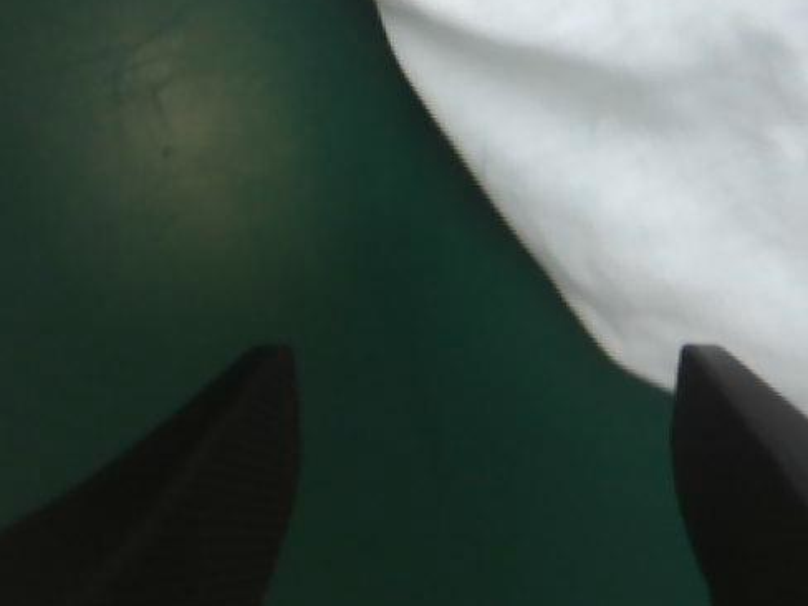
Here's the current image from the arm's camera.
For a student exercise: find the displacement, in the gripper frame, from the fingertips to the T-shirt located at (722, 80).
right 4.7 cm; up 3.4 cm; forward 6.0 cm
